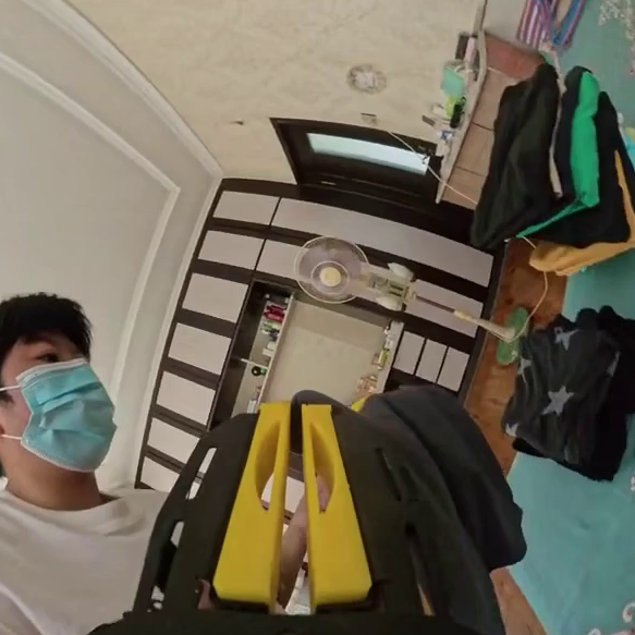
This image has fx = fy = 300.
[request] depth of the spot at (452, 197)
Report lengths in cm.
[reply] The spot at (452, 197) sits 240.1 centimeters from the camera.
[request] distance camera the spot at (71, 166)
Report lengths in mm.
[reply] The range from the camera to the spot at (71, 166) is 2011 millimeters.
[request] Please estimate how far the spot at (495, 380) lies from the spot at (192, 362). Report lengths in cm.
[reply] The spot at (495, 380) and the spot at (192, 362) are 341.2 centimeters apart.
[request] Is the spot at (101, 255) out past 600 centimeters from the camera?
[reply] Nope
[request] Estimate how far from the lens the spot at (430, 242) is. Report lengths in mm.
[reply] Seen from the camera, the spot at (430, 242) lies at a depth of 3405 millimeters.
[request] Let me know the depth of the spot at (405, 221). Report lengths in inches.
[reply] The spot at (405, 221) is at a depth of 137.3 inches.
